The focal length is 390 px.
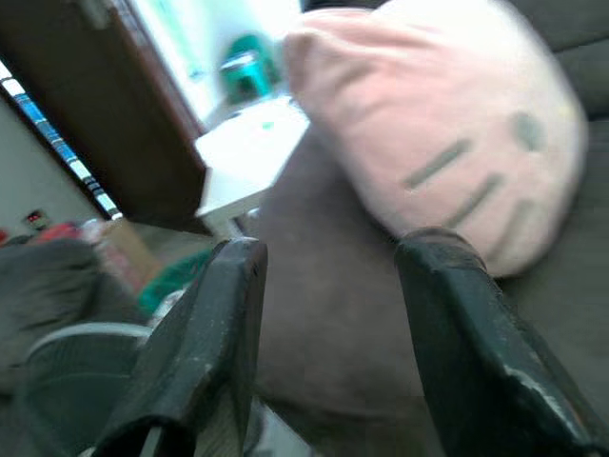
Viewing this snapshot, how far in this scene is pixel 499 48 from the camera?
1.202 ft

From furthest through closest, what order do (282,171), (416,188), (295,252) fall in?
(282,171)
(295,252)
(416,188)

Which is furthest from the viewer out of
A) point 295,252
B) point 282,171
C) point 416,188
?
point 282,171

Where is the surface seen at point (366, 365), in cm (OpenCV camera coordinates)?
(5.0, 11.8, 32.6)

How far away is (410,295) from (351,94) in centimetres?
27.9

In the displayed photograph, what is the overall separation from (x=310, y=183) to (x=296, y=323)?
21.9 cm

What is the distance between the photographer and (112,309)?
0.807 meters

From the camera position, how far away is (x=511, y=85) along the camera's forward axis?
35.6cm

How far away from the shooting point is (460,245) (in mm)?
84

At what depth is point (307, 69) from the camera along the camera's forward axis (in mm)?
356

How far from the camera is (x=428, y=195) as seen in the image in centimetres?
33.2

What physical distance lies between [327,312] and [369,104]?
0.187 meters

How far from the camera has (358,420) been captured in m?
0.338

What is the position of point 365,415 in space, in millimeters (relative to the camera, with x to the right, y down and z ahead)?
(50, 165, 334)

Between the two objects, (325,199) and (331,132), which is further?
(325,199)

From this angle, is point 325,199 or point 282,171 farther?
point 282,171

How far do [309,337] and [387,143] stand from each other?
182 mm

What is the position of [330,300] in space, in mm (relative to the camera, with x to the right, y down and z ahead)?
(21, 69, 356)

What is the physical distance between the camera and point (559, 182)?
0.359 meters

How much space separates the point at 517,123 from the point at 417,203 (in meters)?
0.119

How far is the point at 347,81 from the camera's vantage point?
338 mm

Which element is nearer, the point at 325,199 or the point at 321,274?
the point at 321,274

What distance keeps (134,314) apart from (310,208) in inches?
23.10
